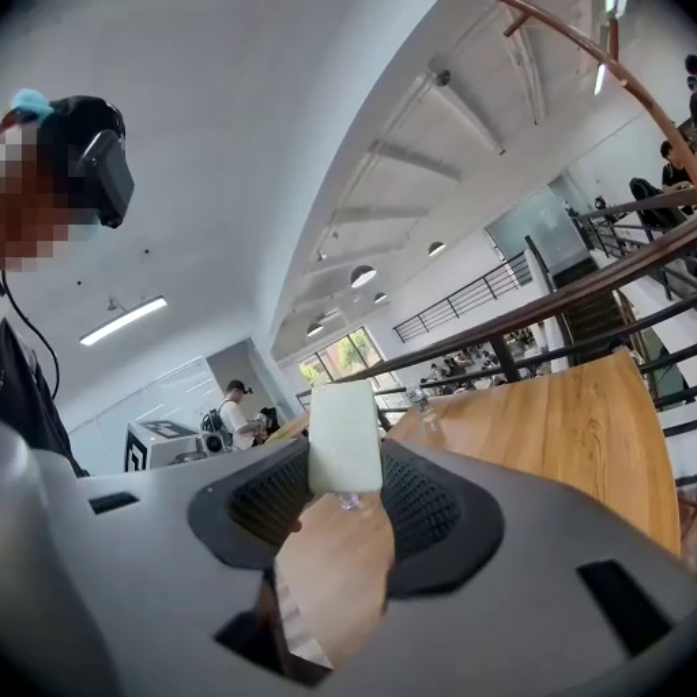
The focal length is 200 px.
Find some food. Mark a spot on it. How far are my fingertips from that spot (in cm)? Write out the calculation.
Where the fingertips would meet: pixel (331, 438), depth ≈ 10.7 cm
Food: pixel (347, 437), depth ≈ 10.2 cm
Forward = object depth - fingertip depth = 10.2 - 10.7 = -0.5 cm
Right of the fingertips ≈ 0.9 cm
Down from the fingertips ≈ -0.3 cm
Total distance = √(forward² + right² + down²) = √((-0.5)² + 0.9² + (-0.3)²) = 1.1 cm
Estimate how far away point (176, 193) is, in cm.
137.3
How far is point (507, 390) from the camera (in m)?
0.639
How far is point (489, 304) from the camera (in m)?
4.566
